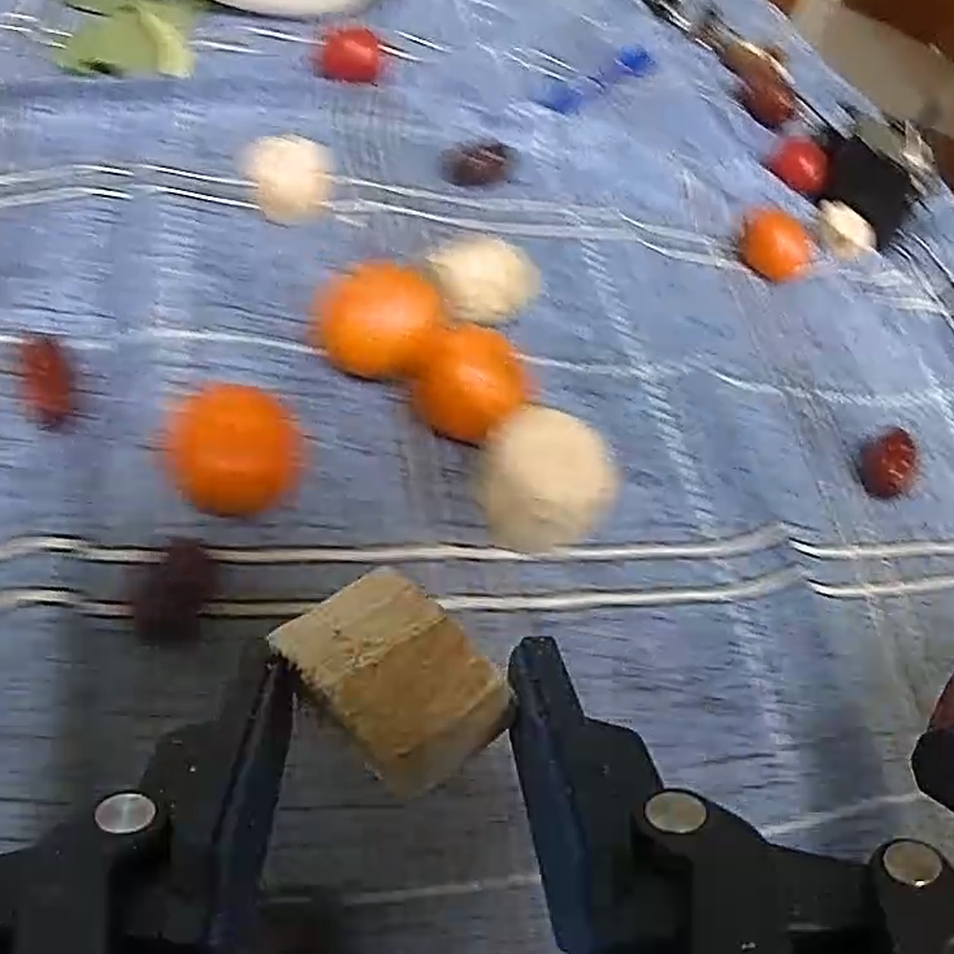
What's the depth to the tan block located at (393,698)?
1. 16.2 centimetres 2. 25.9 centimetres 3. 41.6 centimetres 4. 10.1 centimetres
4
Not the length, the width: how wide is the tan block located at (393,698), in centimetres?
2.1 centimetres
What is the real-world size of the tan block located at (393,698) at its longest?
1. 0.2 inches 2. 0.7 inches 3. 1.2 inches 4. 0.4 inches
3
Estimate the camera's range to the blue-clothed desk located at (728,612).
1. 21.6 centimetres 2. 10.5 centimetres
1
